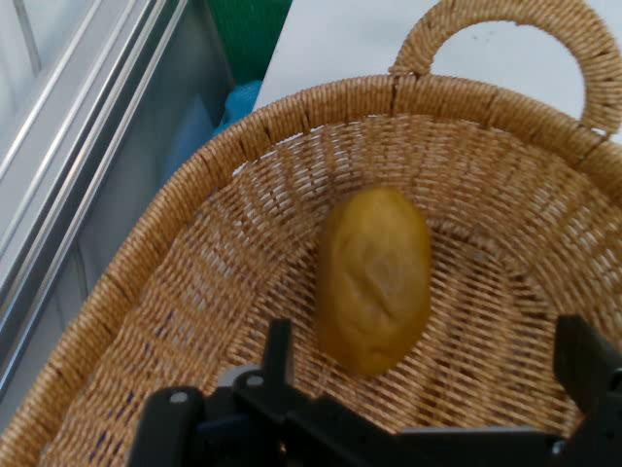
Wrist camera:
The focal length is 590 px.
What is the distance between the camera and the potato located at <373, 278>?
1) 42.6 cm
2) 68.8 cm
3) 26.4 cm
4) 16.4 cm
3)
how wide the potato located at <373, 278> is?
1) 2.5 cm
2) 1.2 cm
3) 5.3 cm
3)
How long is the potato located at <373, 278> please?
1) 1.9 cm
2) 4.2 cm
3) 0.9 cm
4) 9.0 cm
4)
